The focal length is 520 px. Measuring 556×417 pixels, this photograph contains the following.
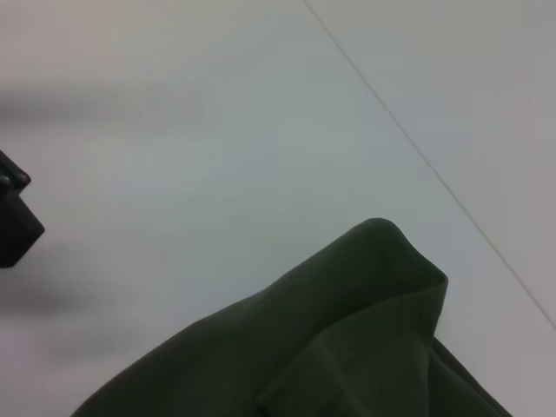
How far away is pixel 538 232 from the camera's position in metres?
0.45

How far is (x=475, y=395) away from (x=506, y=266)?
0.442 feet

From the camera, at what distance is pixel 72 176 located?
0.35m

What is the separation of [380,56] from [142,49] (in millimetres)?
268

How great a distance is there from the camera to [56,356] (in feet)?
0.88

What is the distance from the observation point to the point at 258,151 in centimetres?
42.5

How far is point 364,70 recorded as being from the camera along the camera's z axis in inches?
22.30

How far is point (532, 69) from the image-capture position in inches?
27.18

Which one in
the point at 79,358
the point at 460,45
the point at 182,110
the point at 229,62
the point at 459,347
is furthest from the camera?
the point at 460,45

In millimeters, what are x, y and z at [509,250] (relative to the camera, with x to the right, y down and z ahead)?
(181, 32, 424)

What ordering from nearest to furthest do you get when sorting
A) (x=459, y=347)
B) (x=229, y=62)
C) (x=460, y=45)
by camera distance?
1. (x=459, y=347)
2. (x=229, y=62)
3. (x=460, y=45)

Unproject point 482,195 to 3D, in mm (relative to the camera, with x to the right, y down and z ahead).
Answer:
(176, -14, 467)

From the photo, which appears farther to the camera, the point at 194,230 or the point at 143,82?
the point at 143,82

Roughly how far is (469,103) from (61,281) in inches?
18.09

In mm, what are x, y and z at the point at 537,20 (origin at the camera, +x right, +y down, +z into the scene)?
(396, -296, 827)

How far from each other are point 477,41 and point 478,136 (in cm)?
23.5

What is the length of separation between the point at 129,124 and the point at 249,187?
4.15 inches

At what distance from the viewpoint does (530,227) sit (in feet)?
1.49

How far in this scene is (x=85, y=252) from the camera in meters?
0.32

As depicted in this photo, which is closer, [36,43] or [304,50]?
[36,43]

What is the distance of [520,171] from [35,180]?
424 millimetres

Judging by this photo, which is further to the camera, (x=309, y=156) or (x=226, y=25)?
(x=226, y=25)

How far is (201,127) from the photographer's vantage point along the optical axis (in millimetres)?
428
